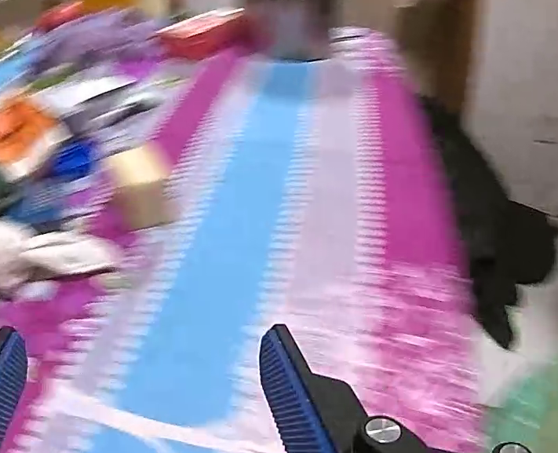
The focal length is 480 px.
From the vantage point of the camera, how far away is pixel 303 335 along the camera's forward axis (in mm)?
251

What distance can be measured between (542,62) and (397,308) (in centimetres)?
142.1

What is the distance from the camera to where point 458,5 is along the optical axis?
1300 mm

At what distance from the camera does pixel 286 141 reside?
1.364 ft

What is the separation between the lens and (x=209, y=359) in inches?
9.22

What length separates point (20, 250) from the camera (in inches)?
9.57

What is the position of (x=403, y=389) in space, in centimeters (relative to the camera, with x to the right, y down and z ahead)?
(6.6, 7.9, 22.7)

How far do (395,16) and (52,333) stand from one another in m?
1.599

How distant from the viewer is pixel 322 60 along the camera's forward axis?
585mm

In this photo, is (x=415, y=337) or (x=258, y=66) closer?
(x=415, y=337)

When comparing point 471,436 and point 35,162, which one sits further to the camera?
point 35,162

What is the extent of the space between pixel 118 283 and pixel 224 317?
6.9 cm

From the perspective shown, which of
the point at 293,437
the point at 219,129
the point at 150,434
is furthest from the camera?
the point at 219,129

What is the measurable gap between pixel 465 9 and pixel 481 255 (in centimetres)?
70.5

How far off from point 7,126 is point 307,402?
1.222ft

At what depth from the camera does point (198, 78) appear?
1.730ft

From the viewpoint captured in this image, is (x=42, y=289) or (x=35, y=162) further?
(x=35, y=162)

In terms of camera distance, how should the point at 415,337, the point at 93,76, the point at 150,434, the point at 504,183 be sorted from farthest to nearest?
the point at 504,183 → the point at 93,76 → the point at 415,337 → the point at 150,434

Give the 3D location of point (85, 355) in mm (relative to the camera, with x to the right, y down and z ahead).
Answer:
(-97, 68, 228)

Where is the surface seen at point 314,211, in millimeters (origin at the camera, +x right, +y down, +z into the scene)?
(25, -10, 336)

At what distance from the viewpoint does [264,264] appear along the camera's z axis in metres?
0.292

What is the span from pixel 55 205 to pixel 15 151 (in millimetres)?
86

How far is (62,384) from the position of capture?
0.698 ft
